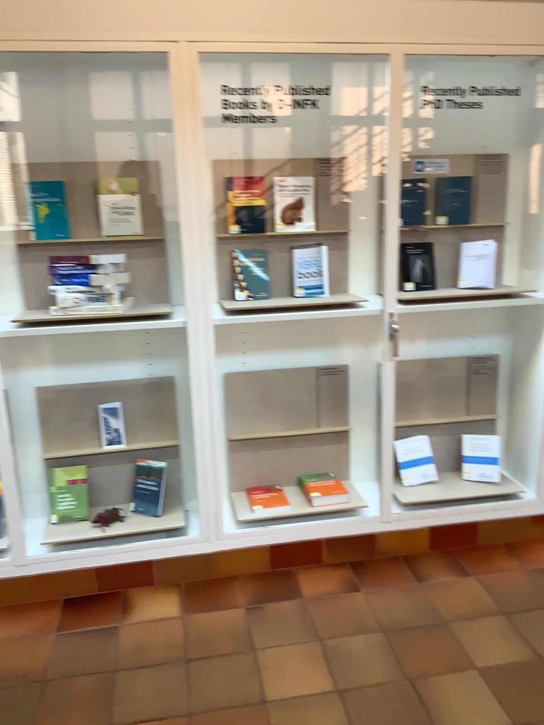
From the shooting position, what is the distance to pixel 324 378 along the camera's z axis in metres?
3.03

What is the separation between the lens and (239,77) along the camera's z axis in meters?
2.65

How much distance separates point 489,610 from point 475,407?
1.05 m

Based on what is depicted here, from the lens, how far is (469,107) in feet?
9.31

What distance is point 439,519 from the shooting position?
2.92 metres

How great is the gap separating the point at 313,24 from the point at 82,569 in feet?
7.68

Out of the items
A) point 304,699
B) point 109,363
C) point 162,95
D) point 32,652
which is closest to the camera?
point 304,699

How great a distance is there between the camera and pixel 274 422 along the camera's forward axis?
3031 mm

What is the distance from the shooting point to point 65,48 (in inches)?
84.4

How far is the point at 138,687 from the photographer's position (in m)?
2.14

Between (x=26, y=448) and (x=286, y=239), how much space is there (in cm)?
151

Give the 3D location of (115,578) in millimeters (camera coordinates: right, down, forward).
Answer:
(-668, 921, 2680)

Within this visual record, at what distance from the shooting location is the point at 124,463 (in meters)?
2.97

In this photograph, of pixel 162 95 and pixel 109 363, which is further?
pixel 109 363

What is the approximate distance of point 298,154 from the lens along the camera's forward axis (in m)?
2.76

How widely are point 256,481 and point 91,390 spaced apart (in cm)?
90

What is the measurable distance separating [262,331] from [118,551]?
117 centimetres

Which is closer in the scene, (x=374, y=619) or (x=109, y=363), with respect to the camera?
(x=374, y=619)

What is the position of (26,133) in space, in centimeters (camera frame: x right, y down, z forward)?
(-100, -93, 255)

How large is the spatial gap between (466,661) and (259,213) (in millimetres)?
1930

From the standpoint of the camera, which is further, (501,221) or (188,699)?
(501,221)

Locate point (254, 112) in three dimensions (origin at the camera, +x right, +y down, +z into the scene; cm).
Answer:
(-8, -107, 269)

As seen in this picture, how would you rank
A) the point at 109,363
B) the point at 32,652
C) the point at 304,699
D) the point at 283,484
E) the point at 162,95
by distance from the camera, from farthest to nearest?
1. the point at 283,484
2. the point at 109,363
3. the point at 162,95
4. the point at 32,652
5. the point at 304,699
